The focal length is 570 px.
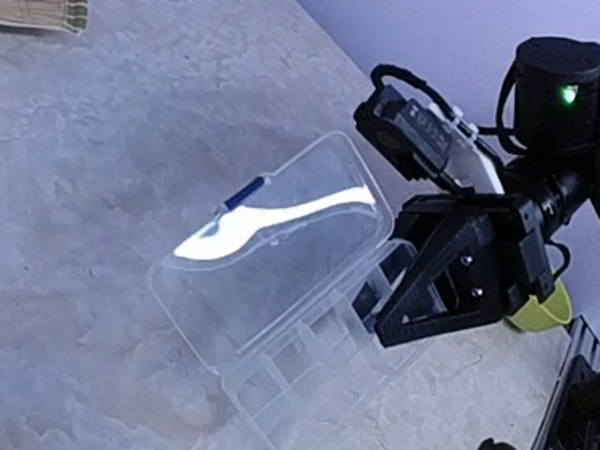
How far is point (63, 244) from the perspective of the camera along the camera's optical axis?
293 mm

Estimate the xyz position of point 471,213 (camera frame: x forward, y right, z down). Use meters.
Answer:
(0.300, 0.093, -0.006)

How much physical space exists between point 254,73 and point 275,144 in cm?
10.4

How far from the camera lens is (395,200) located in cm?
58.0

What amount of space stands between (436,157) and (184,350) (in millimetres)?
175

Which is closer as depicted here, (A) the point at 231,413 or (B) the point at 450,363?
(A) the point at 231,413

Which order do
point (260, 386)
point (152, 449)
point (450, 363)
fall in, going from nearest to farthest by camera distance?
point (152, 449) → point (260, 386) → point (450, 363)

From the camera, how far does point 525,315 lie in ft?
1.829

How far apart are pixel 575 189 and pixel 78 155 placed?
1.076 feet

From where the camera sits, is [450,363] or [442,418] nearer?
[442,418]

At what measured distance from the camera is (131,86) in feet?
1.379

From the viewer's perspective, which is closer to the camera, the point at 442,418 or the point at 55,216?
the point at 55,216

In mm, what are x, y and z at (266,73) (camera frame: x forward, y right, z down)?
(580, -33, -158)

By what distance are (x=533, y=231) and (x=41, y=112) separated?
310 mm

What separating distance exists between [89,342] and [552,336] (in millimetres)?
565

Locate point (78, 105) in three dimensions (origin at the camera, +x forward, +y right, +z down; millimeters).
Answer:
(366, -152, -83)

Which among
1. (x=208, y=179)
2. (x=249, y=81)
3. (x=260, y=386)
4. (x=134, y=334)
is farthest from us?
(x=249, y=81)

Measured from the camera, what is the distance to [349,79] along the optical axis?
718 mm

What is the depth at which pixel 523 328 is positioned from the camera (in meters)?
0.571

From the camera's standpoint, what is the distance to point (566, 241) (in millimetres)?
750

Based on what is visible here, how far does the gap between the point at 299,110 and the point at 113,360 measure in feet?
1.191

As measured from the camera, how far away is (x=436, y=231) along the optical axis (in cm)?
30.3

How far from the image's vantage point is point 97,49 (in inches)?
16.59
